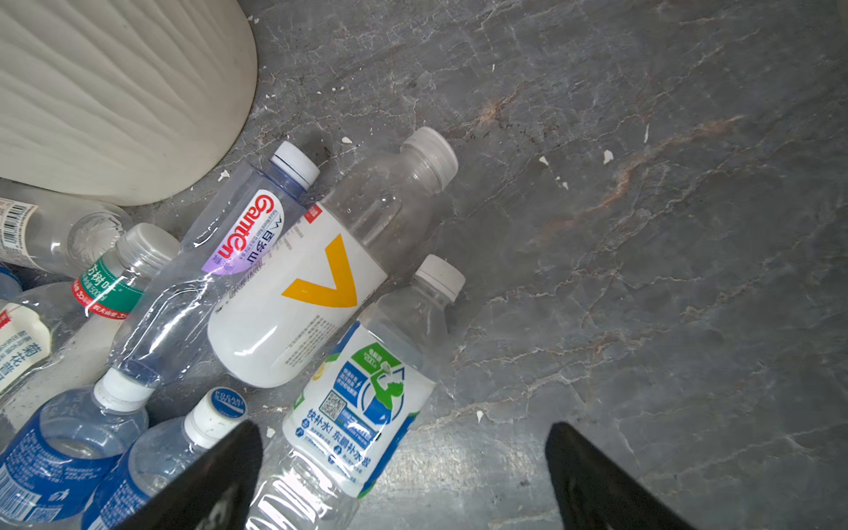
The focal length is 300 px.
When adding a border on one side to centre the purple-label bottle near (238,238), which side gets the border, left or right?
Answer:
Left.
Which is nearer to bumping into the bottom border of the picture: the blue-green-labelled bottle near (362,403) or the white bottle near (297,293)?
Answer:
The blue-green-labelled bottle.
